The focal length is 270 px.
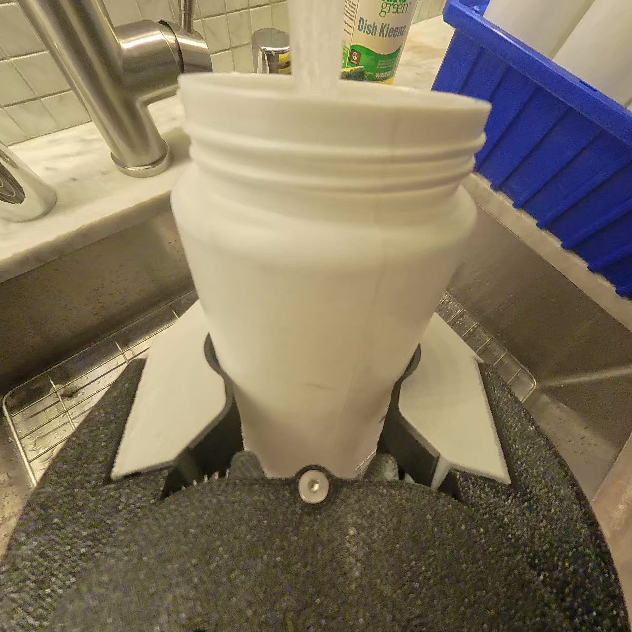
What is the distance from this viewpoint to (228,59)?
0.305 meters

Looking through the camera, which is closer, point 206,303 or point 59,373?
point 206,303

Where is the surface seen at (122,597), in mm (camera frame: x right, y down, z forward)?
(-28, 41, 39)

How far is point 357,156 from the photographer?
3.6cm

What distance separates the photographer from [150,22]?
19.8cm

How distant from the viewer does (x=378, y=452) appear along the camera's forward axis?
0.091m

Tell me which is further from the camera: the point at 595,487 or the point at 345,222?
the point at 595,487

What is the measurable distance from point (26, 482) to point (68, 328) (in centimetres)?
16.5

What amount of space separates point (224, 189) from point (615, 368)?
434 millimetres

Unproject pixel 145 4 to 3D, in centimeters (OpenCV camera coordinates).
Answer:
(-15.1, -27.6, 23.5)

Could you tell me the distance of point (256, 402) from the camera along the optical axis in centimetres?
7.4

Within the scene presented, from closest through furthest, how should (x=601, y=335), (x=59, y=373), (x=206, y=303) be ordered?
(x=206, y=303)
(x=601, y=335)
(x=59, y=373)

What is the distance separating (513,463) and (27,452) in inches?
17.76

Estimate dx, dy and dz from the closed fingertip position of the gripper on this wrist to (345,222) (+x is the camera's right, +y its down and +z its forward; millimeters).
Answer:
(5, 0, -111)

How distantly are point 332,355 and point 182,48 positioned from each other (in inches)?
11.24

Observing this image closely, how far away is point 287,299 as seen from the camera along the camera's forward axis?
0.154 ft

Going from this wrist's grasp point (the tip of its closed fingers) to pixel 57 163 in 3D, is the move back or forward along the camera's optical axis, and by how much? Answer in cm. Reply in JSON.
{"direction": "forward", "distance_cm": 9.3}

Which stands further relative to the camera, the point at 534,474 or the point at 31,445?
the point at 31,445

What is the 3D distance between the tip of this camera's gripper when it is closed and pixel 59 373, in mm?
370

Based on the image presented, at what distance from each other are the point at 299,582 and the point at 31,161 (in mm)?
376

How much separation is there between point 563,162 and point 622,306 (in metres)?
0.152

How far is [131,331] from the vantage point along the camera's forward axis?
35.5cm

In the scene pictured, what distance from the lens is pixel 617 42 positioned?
19.2 cm

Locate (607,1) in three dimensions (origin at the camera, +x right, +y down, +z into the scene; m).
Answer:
(0.208, -0.224, 0.189)

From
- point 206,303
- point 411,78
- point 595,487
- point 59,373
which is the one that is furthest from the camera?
point 411,78

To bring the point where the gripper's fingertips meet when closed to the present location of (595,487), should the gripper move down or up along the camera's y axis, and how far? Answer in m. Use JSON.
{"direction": "down", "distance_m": 0.154}

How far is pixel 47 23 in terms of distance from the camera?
0.523ft
